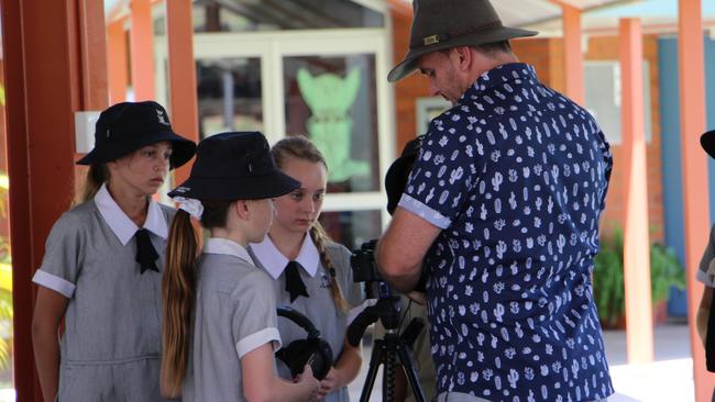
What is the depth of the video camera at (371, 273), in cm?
565.2
